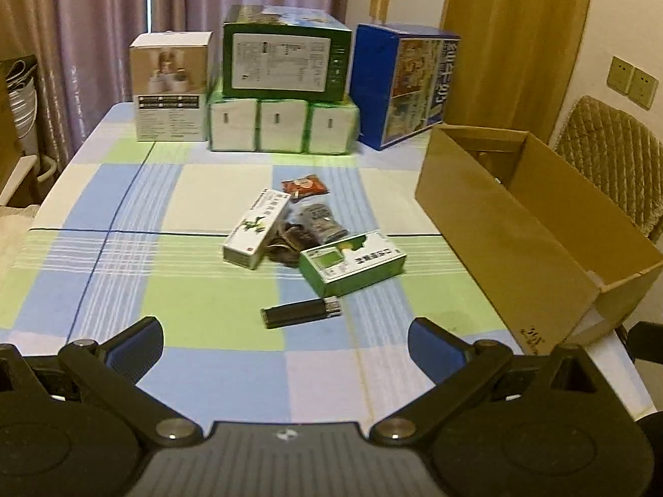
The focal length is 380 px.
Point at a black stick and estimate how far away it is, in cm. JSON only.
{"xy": [300, 312], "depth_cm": 37.5}
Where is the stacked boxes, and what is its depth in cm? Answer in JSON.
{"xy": [287, 80], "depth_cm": 57.2}
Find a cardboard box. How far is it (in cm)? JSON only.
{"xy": [523, 232], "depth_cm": 34.4}
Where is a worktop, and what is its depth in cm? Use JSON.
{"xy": [206, 297], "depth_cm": 39.3}
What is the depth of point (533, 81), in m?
0.836
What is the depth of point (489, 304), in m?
0.408
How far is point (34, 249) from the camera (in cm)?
41.5
